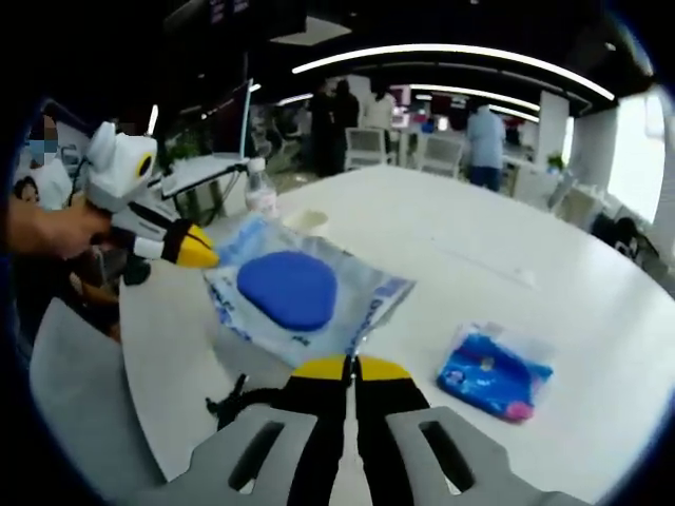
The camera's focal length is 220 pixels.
- What's the camera's distance to the spot at 446,120, in m? Round it.
- 2.52 metres
- Please tell me the depth of the spot at 373,65 as seen from the camera. (Unit: m) Round it.
- 3.88 metres
- Distance between the spot at 271,258 and the spot at 373,65 please
(Unit: m) Round it.
- 5.92 metres
- How long would a straight line from the spot at 364,252 to the spot at 412,235 be, in m? Round it.
- 0.12 metres
- the depth at the spot at 412,235, in m? Round it.
- 0.46 metres
- Taking depth into account, what's the distance between the spot at 199,366 and the spot at 446,120, in m? Round it.
- 3.50 metres
- The spot at 199,366 is how far from the camera, in m? Round it.
- 0.21 metres
